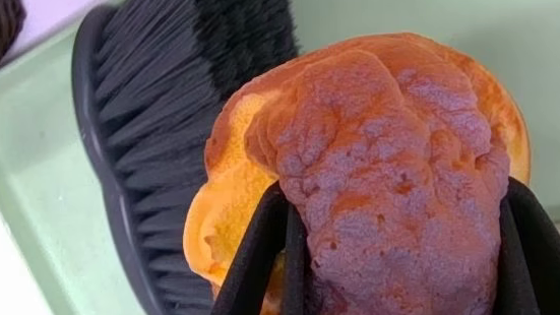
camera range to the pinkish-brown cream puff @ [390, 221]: 0.10 meters
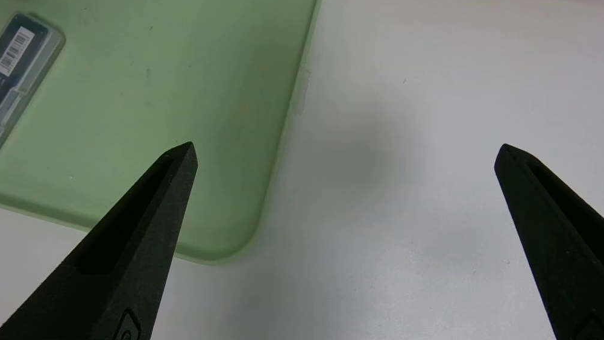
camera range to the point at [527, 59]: 0.26 meters
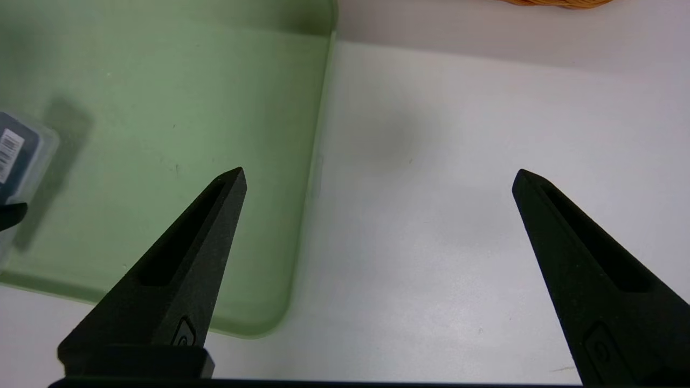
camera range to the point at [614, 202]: 0.24 meters
